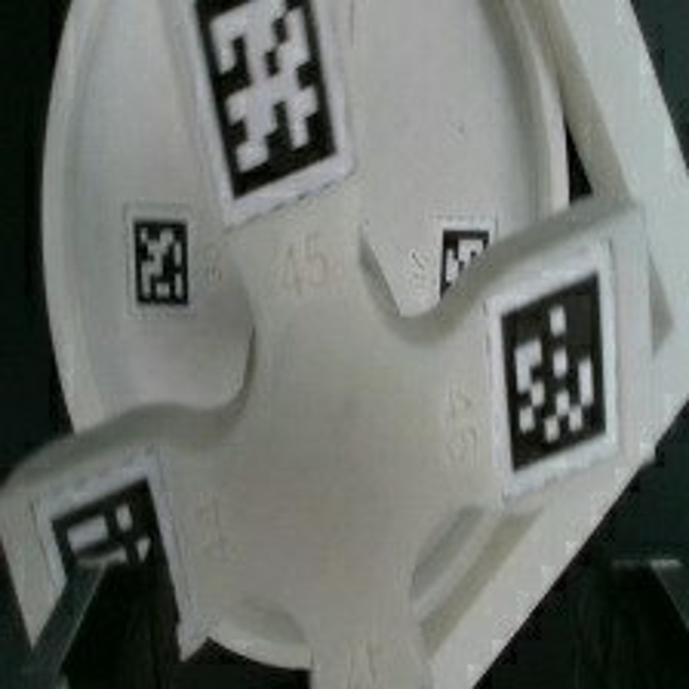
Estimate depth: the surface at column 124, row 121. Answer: Relative to the camera, the surface at column 124, row 121 sits at a depth of 0.185 metres.
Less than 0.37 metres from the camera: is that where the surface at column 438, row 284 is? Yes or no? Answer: Yes
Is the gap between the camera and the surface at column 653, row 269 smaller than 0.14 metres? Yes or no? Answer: No
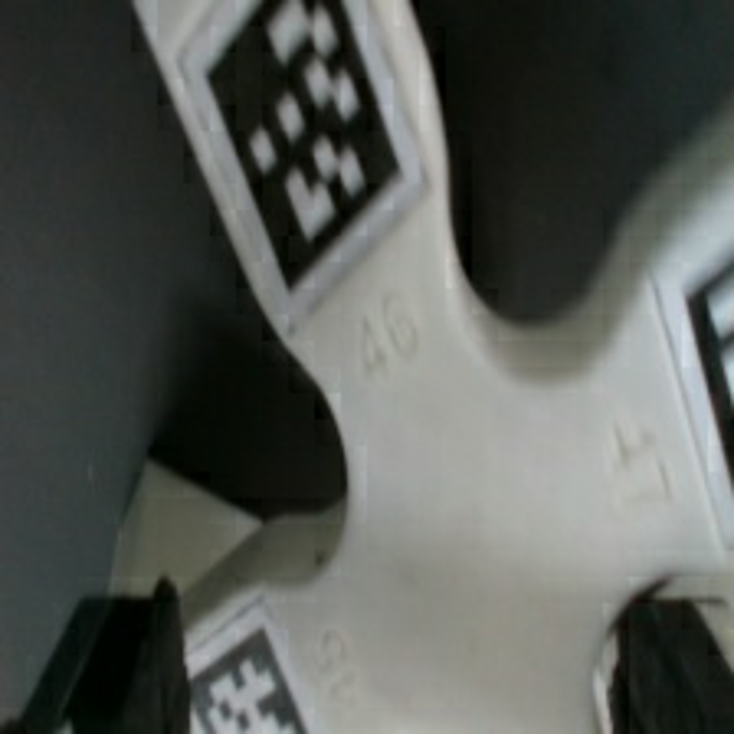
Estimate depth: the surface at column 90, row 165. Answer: Relative to the camera, the surface at column 90, row 165 sits at a depth of 0.093 metres.
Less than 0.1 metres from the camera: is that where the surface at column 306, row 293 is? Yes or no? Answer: Yes
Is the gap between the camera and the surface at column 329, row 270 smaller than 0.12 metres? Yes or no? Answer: Yes
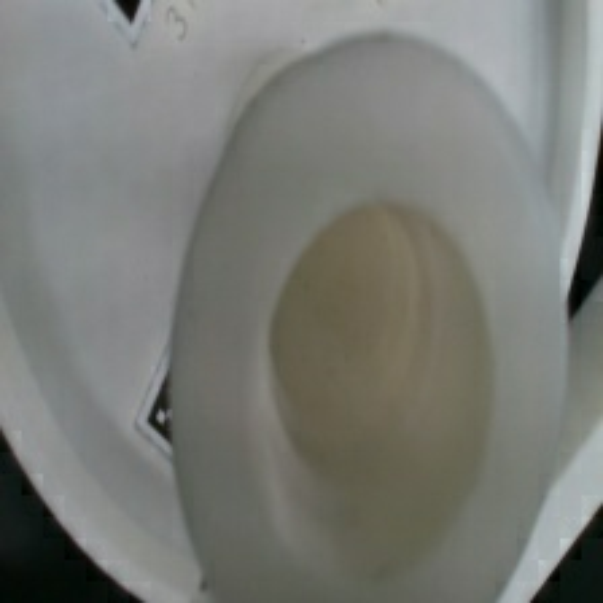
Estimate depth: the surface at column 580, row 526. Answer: Relative to the camera, the surface at column 580, row 526 sits at a depth of 0.164 metres.
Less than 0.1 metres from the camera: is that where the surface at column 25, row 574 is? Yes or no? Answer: No
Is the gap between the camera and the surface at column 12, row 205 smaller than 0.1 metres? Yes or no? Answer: No
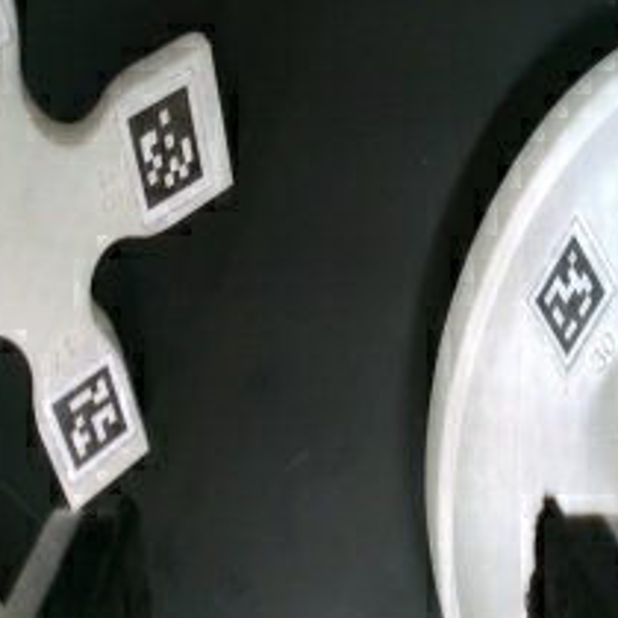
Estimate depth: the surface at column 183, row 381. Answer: Relative to the camera, the surface at column 183, row 381 sits at a depth of 0.194 metres.
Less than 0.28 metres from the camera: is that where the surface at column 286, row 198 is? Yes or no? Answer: Yes
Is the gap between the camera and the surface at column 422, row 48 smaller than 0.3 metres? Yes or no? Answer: Yes
